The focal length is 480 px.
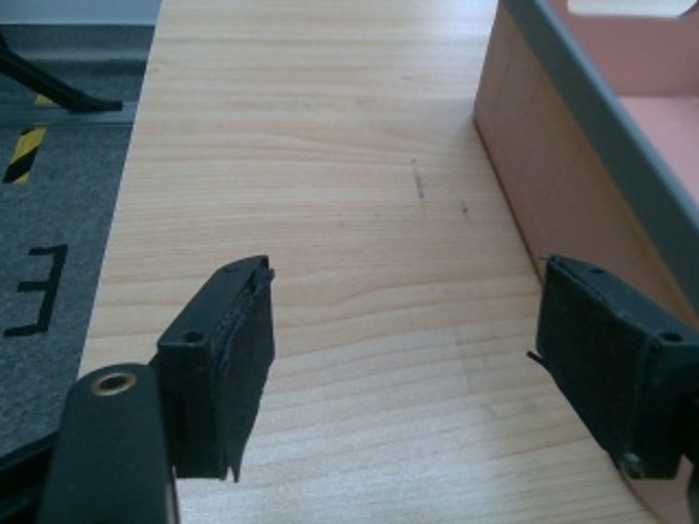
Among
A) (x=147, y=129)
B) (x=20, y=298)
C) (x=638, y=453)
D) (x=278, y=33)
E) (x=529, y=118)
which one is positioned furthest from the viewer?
(x=20, y=298)

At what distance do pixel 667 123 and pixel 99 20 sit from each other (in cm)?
136.6

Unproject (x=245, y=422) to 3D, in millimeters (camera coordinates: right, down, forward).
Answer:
(-18, 28, 83)

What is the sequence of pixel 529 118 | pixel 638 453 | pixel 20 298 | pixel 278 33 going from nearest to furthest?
pixel 638 453 → pixel 529 118 → pixel 278 33 → pixel 20 298

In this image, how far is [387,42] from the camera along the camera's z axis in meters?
0.334

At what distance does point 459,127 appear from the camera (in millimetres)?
281

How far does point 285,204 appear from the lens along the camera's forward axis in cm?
23.3

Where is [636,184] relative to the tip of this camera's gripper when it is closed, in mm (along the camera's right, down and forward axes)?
(72, -30, 23)

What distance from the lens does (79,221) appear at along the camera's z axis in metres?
0.900

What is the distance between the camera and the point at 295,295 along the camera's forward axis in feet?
0.661

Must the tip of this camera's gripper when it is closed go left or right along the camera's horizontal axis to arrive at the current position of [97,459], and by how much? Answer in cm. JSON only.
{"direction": "left", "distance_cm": 4.0}

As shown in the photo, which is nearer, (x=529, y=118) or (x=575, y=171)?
(x=575, y=171)

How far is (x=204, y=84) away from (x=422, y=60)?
146mm

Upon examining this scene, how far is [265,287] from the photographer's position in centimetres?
9.4

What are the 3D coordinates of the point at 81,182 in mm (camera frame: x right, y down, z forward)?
(-541, -161, 962)

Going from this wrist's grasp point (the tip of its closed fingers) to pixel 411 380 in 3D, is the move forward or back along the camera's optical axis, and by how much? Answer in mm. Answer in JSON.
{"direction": "forward", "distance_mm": 69}

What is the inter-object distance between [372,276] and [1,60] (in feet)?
3.769

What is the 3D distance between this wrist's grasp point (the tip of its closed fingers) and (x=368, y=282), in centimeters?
9.5

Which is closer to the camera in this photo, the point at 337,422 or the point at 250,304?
the point at 250,304

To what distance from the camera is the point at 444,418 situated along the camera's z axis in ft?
0.571

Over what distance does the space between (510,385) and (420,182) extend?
11.5cm

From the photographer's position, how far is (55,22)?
120.1 cm

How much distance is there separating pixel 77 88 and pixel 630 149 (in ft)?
4.302

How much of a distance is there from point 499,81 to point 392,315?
5.32 inches

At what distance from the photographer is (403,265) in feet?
0.707

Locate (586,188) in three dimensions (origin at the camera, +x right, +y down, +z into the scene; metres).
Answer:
(0.087, -0.027, 0.172)

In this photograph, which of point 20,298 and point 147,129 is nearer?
point 147,129
